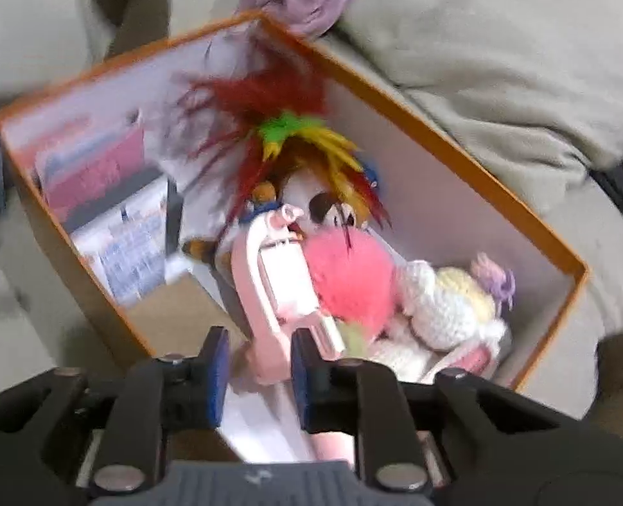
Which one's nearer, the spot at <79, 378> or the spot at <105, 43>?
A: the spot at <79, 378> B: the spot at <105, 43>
A
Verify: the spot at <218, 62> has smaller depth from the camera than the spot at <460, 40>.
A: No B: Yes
B
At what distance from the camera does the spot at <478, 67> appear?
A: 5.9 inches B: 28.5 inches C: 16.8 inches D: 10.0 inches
C
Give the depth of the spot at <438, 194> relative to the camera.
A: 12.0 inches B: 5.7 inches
A
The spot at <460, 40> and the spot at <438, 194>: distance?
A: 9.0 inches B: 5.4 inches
A
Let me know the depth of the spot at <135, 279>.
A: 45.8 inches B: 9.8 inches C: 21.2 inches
B
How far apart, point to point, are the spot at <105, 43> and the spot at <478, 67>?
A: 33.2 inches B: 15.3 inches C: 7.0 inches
B
